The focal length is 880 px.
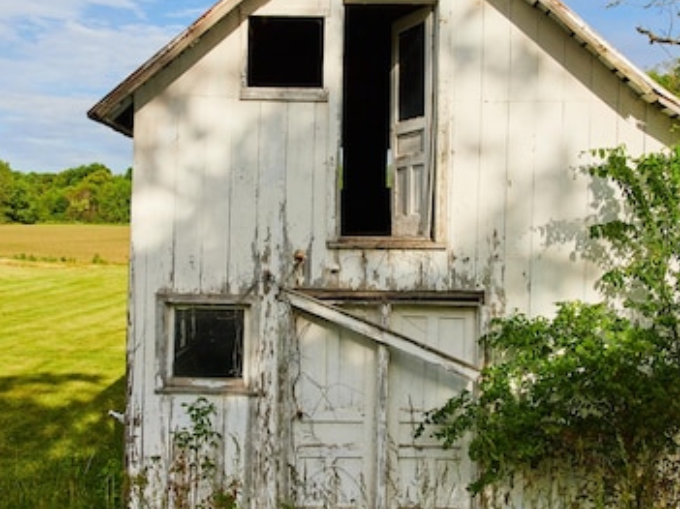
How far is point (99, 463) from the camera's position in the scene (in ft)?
43.7

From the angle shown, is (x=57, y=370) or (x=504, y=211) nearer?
(x=504, y=211)

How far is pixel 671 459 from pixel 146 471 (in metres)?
5.26

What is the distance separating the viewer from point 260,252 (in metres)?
8.95

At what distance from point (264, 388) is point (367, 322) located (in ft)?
4.08

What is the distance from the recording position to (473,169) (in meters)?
9.07

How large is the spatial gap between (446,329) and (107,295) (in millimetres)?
32579

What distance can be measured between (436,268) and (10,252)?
52977 mm

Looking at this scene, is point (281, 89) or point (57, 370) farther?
point (57, 370)

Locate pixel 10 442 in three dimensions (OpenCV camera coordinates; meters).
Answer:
(-5.76, 3.28, 15.32)

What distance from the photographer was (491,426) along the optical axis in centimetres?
869

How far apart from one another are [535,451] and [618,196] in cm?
273

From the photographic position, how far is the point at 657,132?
8.99 m

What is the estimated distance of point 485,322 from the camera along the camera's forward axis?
29.7ft

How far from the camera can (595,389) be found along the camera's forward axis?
335 inches

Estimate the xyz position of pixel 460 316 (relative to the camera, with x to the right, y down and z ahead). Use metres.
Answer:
(1.24, 0.64, 9.15)

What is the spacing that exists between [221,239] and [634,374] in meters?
4.24

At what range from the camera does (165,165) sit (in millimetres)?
8924

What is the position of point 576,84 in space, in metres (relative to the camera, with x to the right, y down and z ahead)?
(2.43, -1.76, 9.03)

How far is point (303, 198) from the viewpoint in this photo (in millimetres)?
8934
